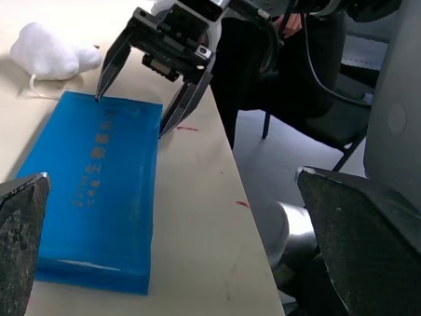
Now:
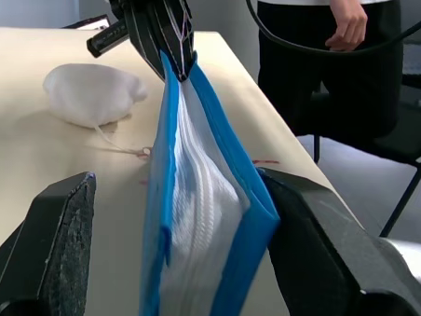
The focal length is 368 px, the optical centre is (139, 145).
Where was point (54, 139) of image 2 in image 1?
[15, 88]
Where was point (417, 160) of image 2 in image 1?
[345, 147]
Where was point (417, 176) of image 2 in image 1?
[343, 160]
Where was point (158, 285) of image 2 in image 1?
moved
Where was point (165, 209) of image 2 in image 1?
moved
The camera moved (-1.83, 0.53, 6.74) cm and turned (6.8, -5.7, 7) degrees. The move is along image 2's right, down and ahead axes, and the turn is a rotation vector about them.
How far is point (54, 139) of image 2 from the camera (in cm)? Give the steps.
In image 1: (15, 88)
Lens distortion: small
Corrected for the turn = (15, 88) rotated by (-6.8, 5.7, -7) degrees = (52, 146)
Parallax in y = 146 − 139 = 7 px, too small to triangulate
Estimated depth ≈ 29.9 cm
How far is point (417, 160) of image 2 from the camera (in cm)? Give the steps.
In image 1: (345, 147)
Lens distortion: too large to triangulate
Estimated depth ≈ 103.4 cm
